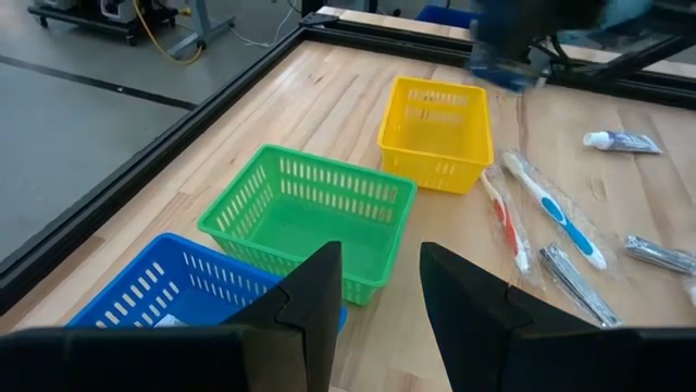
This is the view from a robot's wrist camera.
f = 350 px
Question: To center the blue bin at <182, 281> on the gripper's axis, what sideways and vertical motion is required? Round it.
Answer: left 14 cm, then down 10 cm

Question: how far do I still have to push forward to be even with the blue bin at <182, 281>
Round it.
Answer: 14 cm

